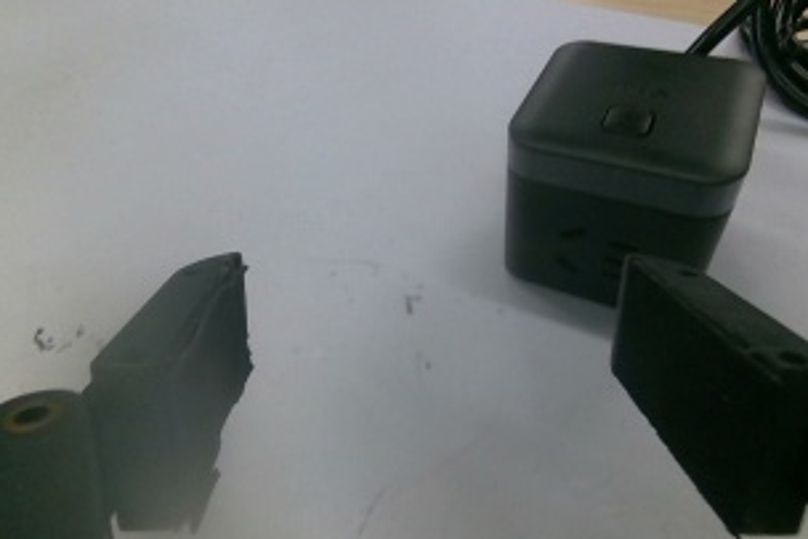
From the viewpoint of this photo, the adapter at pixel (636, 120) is 15.2 centimetres away.
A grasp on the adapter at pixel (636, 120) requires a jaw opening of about 5.6 centimetres.
